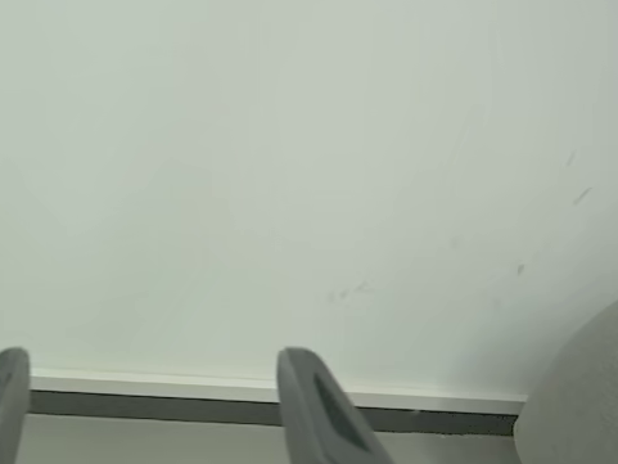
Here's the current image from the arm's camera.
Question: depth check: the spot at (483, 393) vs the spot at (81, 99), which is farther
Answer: That would be the spot at (483, 393).

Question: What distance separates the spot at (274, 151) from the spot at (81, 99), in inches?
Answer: About 7.8 inches apart.

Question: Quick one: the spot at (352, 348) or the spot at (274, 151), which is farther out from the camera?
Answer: The spot at (352, 348) is farther.

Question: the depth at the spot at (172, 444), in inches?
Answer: About 30.0 inches from the camera.

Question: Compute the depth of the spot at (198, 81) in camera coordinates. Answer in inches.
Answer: The spot at (198, 81) sits about 24.3 inches away.

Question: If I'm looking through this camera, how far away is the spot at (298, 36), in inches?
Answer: Close to 24.7 inches.

